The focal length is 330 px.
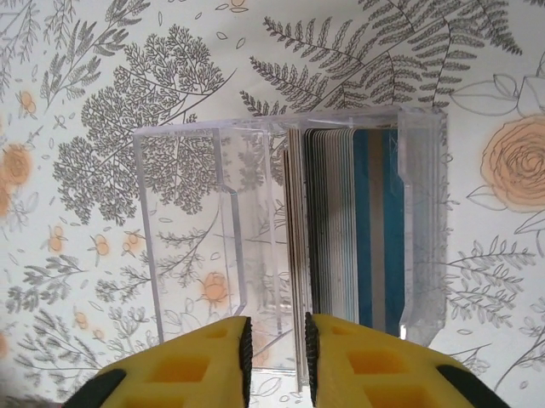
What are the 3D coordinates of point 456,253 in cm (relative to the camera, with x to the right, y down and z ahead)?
(8.5, 2.3, 15.5)

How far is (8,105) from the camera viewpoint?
244 millimetres

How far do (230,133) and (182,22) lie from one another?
6.8 cm

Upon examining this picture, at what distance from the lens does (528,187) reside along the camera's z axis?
0.460 ft

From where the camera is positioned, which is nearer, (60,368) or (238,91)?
(238,91)

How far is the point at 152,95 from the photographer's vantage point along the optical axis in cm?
19.9

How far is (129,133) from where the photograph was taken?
0.686ft

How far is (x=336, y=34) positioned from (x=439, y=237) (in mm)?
108

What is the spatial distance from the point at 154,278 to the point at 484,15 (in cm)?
22.7

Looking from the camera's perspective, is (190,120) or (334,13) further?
(190,120)

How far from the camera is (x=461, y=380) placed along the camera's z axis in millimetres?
57

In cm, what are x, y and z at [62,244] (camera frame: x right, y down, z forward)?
(-16.0, 3.1, 24.8)

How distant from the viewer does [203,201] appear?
198 millimetres

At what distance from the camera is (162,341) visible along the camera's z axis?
22.8 centimetres

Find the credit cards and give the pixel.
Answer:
(374, 222)

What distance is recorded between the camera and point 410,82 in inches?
5.89

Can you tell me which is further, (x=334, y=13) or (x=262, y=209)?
(x=262, y=209)

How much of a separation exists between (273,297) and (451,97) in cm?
13.7
